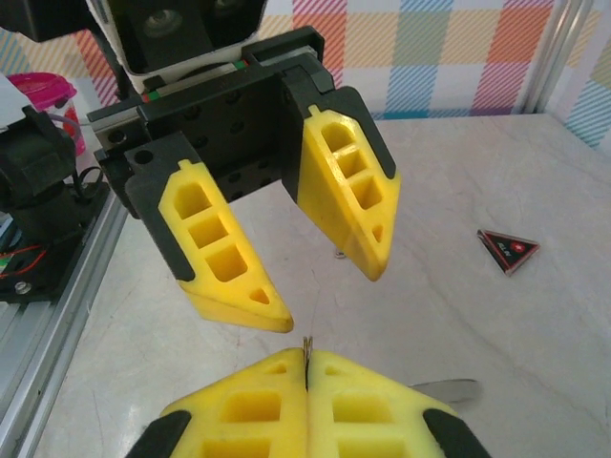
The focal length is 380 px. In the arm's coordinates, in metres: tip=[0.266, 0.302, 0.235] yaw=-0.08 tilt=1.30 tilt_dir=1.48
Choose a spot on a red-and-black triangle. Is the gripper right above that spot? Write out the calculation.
Red-and-black triangle: pixel (510, 250)
Going straight down, the gripper lands: below the image
Offset right in the image ~ 0.241 m
Offset up in the image ~ 0.252 m
Image right, in the arm's axes = (cos(yaw), sin(yaw)) = (cos(-0.08), sin(-0.08)) = (0.997, -0.080)
Image up, in the arm's axes = (-sin(yaw), cos(yaw)) = (0.080, 0.997)
Move = offset right * image right + offset up * image up = 0.241 * (0.997, -0.080) + 0.252 * (0.080, 0.997) = (0.260, 0.232) m
Goal = tip + move = (0.266, 0.302) + (0.260, 0.232) = (0.526, 0.534) m
Distance to move = sqrt(0.260**2 + 0.232**2) = 0.348 m
Lined up (within 0.02 m)? 0.348 >= 0.02, so no
